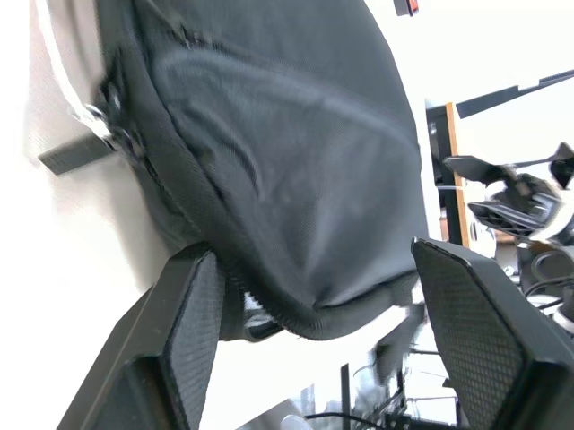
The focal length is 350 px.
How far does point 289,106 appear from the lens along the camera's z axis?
0.146 meters

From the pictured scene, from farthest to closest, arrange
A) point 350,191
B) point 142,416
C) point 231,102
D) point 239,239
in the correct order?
point 350,191 > point 231,102 > point 239,239 > point 142,416

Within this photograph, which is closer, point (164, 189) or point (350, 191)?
point (164, 189)

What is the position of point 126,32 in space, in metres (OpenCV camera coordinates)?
(-0.045, -0.049, 0.098)

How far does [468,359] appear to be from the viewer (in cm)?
7.1

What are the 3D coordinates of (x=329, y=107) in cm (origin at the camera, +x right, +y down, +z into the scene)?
(1.9, -4.8, 16.7)

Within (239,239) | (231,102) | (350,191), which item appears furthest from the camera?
(350,191)

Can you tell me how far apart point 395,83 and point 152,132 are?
0.196 m

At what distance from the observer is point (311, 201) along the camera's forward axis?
5.70 inches

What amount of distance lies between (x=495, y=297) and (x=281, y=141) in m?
0.095

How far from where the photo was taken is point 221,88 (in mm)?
119

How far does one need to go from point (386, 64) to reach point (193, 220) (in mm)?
199

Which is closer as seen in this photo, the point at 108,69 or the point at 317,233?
the point at 108,69

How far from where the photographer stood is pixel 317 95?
16.0 cm

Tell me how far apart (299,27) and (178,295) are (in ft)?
0.457

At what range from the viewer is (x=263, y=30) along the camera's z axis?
14.1cm

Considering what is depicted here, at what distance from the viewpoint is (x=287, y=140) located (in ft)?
0.467

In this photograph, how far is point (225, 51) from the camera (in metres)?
0.122

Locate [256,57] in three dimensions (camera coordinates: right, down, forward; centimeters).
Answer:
(-1.2, -5.8, 13.5)

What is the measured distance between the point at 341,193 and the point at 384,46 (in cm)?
14.1

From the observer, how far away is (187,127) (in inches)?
3.97

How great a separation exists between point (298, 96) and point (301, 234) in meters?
0.059

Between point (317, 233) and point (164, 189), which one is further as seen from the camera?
point (317, 233)
